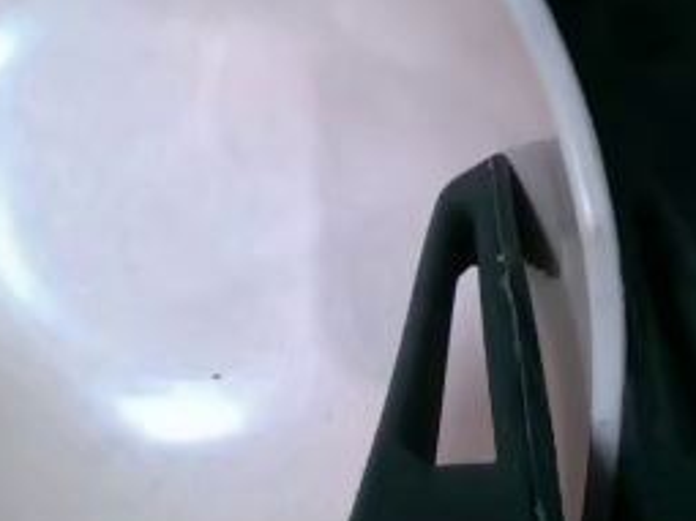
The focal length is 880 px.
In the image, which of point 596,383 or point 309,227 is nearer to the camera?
point 596,383

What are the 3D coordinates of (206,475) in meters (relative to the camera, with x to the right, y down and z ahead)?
(-0.024, 0.037, 0.158)

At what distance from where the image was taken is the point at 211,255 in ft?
0.487

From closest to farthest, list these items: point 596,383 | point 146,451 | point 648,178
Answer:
point 596,383 → point 648,178 → point 146,451

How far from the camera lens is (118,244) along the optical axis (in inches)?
5.97

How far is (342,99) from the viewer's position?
0.429 ft

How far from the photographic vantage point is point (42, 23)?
5.51 inches

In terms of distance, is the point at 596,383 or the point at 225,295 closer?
the point at 596,383

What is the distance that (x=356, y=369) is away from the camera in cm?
14.7

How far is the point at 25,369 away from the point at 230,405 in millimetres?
35

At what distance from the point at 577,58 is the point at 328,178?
0.043 meters

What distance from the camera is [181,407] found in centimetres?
15.7

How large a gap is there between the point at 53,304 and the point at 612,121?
0.098 meters

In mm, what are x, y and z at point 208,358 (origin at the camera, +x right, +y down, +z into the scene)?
(-23, 16, 154)

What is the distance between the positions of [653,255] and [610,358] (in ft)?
0.048

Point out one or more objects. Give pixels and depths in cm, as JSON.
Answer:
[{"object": "large pink bowl", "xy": [31, 140], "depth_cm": 14.8}]

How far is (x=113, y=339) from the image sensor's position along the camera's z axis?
157 millimetres

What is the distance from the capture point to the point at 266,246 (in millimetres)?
145
